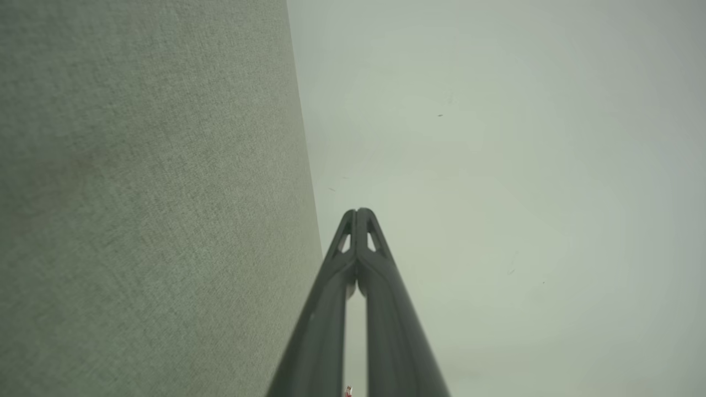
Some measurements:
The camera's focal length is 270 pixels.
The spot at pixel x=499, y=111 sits 18.1 in from the camera.
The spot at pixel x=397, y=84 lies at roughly 18.1 in from the camera.
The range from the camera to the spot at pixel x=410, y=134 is 19.3 in.
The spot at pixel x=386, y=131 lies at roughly 19.4 in from the camera.
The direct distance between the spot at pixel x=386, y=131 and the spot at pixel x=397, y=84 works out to 3.2 in.
